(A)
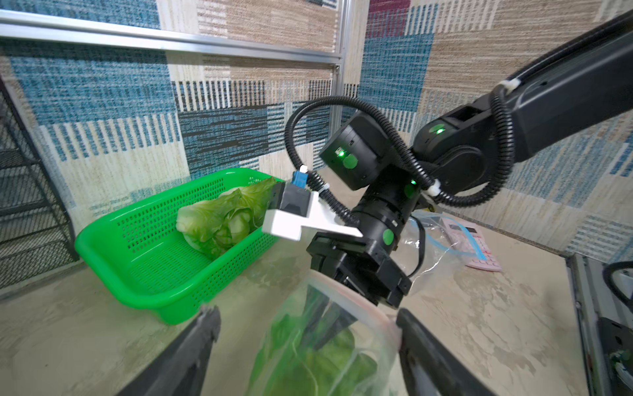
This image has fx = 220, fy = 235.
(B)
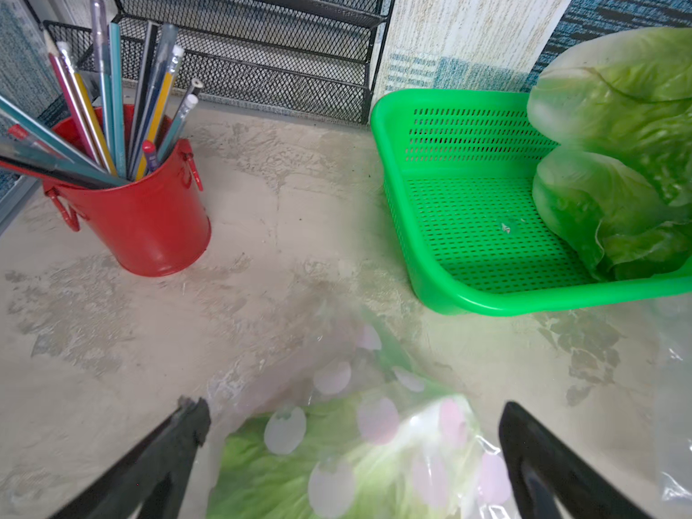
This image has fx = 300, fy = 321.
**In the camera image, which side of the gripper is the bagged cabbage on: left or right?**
right

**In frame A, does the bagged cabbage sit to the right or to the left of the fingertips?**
left

